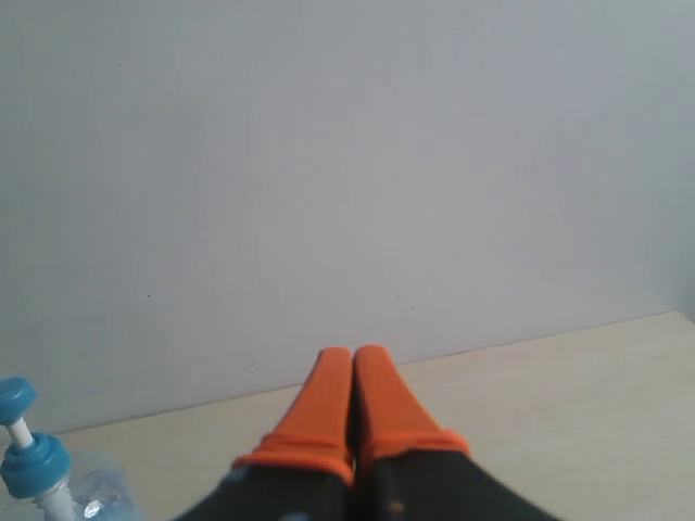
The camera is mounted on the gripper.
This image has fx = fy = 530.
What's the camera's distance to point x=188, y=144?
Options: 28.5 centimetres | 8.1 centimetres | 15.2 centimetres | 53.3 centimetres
53.3 centimetres
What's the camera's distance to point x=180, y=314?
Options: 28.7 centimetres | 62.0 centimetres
62.0 centimetres
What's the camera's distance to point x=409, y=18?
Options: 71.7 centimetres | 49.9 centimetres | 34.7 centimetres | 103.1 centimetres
49.9 centimetres
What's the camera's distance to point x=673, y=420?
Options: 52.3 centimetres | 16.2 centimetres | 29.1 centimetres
52.3 centimetres
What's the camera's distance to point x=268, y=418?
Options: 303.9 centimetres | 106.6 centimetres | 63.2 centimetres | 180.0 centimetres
63.2 centimetres
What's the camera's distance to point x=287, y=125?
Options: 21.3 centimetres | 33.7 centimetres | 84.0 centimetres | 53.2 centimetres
53.2 centimetres
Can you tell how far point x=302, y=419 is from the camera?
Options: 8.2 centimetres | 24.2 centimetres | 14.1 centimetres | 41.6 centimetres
8.2 centimetres
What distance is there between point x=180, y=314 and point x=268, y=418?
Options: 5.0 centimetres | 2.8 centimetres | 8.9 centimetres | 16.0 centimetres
16.0 centimetres
